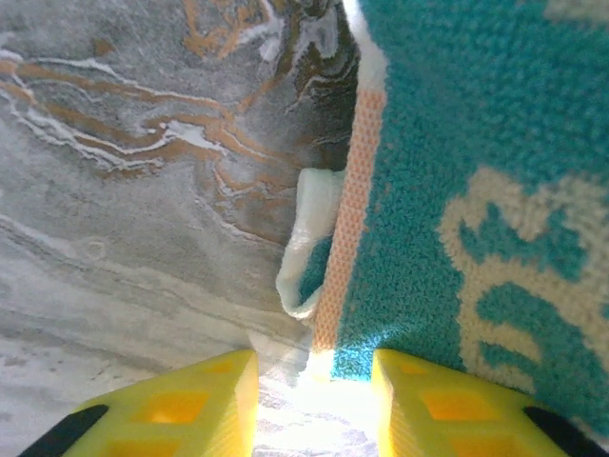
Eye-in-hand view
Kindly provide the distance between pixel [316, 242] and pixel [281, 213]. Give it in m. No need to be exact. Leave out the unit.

0.01

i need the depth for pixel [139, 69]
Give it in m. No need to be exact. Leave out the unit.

0.06

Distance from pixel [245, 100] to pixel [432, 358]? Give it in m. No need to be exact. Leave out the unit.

0.07

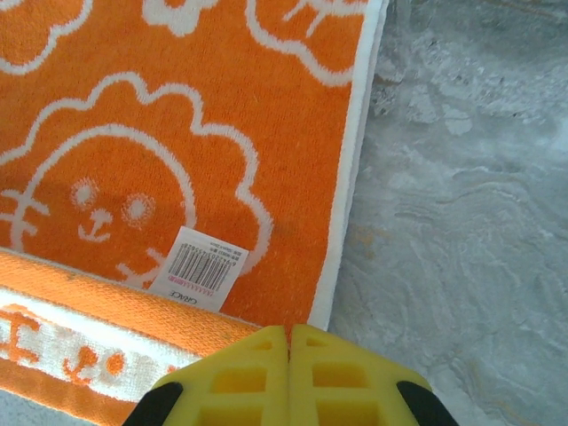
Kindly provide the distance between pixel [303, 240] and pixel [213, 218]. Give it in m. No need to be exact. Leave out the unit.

0.05

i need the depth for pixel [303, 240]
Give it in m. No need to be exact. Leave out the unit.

0.16

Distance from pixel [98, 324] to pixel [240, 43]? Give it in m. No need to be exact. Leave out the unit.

0.15

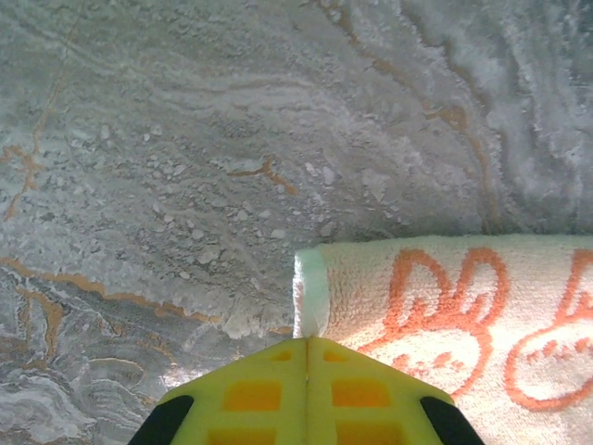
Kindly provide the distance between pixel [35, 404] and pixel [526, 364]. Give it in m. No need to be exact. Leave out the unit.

0.17

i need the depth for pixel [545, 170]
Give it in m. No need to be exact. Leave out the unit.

0.13

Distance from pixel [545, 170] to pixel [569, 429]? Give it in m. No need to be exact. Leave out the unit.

0.11

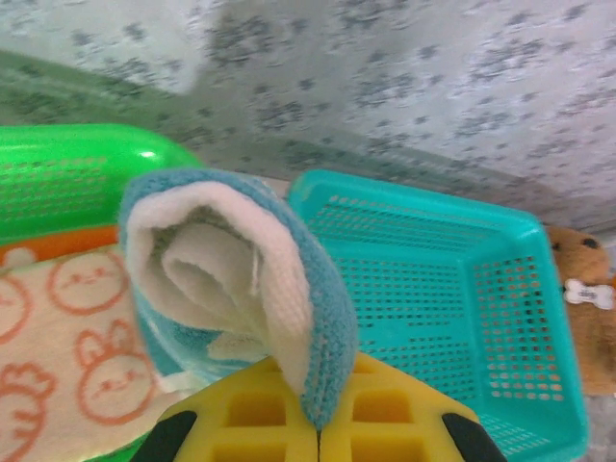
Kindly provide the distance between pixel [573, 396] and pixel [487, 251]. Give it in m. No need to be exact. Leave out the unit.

0.18

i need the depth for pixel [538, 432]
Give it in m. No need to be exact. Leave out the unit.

0.40

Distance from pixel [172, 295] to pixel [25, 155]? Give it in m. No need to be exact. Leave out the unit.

0.20

